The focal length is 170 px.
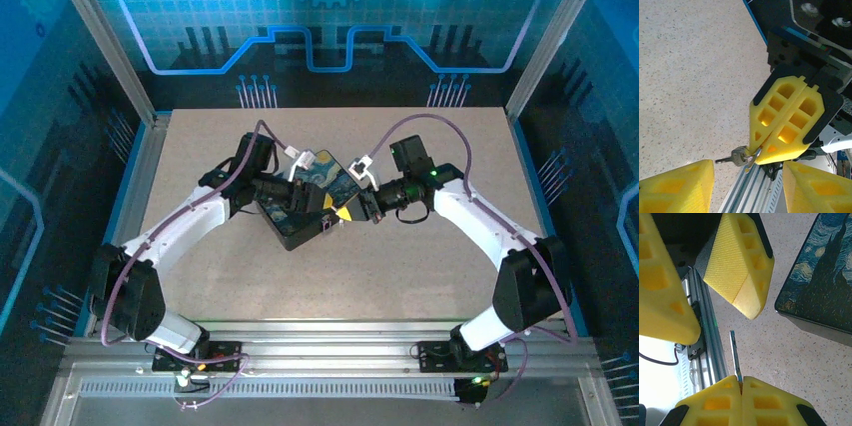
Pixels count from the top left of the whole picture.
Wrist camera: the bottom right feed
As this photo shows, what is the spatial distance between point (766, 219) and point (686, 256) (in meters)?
0.46

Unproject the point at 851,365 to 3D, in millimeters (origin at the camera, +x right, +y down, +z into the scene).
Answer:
(147, 65, 244)

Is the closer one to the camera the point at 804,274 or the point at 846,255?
the point at 846,255

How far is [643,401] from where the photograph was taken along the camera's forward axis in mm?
582

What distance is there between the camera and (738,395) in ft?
0.23

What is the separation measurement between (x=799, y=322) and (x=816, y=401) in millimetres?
118

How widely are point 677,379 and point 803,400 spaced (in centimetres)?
50.5

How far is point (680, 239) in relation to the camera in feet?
0.39

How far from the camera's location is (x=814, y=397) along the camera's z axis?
25.8cm

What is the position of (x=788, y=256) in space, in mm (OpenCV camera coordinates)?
(97, -144, 398)

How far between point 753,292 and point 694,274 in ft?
2.13

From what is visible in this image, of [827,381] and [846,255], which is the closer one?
[846,255]

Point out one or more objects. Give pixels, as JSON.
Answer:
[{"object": "key", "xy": [735, 350]}]

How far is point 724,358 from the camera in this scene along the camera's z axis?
40.7 cm

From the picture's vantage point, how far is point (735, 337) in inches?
16.14

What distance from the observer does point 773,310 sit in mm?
369

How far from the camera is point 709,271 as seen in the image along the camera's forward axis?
128 millimetres

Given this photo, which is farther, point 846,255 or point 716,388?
point 846,255
